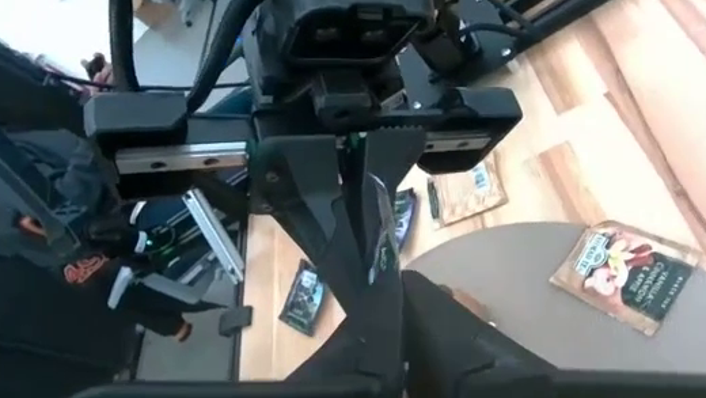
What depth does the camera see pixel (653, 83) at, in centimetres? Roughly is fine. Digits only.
36
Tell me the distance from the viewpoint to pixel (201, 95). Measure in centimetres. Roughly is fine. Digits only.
18
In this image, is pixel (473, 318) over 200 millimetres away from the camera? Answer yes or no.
No
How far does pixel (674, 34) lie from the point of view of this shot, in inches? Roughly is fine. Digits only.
15
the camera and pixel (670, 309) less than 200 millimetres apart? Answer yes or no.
No
